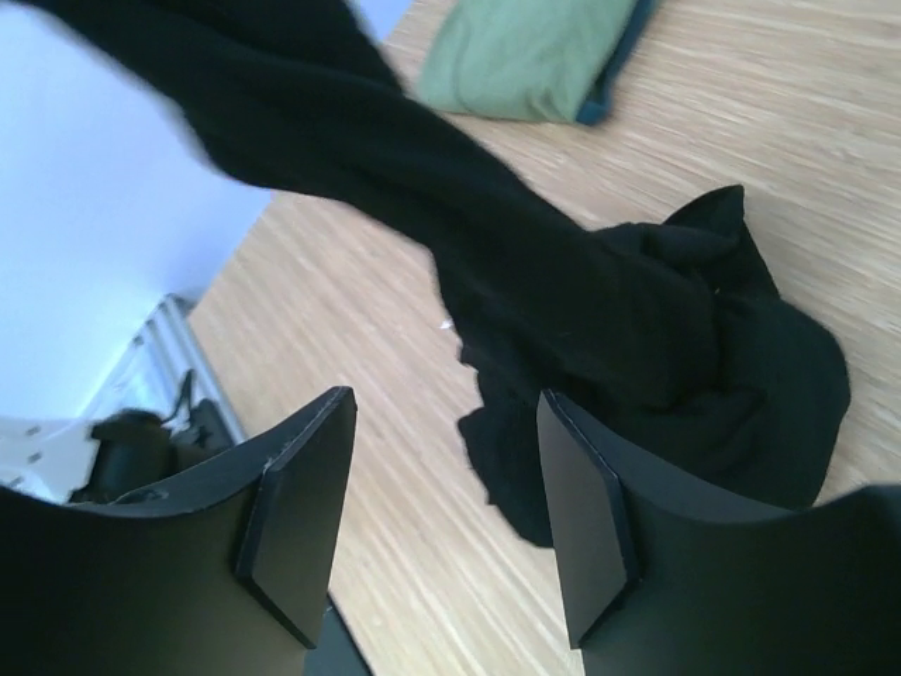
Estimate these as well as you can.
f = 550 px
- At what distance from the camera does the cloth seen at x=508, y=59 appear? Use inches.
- Around 18.0 in.
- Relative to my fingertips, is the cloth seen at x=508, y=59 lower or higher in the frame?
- Higher.
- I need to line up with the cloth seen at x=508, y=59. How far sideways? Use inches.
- Right: 1.9 in.
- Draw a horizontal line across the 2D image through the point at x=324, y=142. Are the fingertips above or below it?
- Below.
